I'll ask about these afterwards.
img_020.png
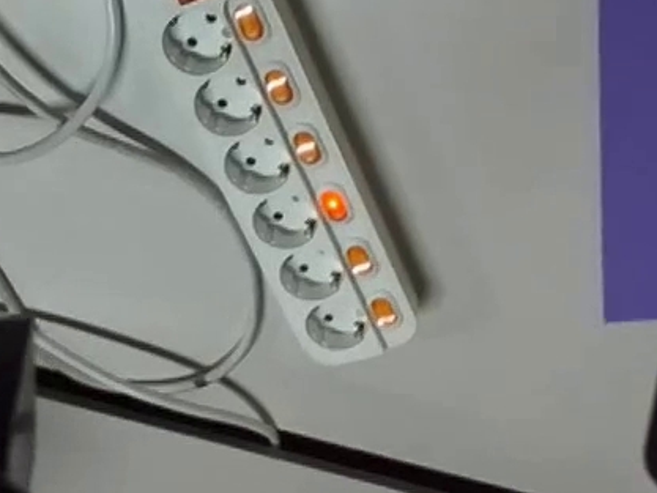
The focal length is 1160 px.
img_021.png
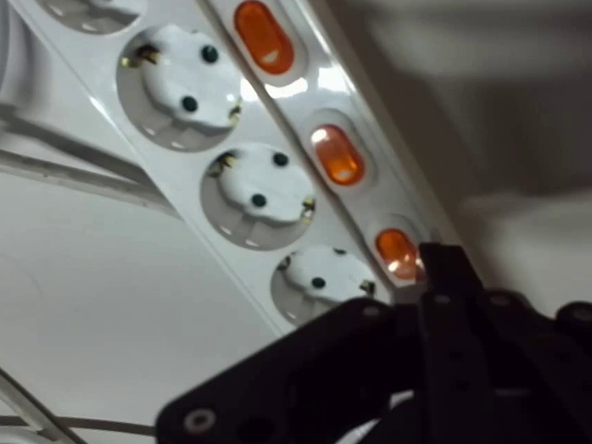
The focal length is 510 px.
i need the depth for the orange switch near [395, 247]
Approximately 17.1 centimeters.
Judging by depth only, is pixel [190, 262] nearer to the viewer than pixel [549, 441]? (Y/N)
N.
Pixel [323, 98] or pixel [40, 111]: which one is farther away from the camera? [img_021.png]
Pixel [40, 111].
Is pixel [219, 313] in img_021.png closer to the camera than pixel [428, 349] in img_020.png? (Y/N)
Y.
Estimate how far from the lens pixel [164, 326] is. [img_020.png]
Approximately 80.6 centimeters.
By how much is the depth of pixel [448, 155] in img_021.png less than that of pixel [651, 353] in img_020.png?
59.8 centimeters.
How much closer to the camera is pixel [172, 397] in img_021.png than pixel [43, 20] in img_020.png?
38.7 centimeters.
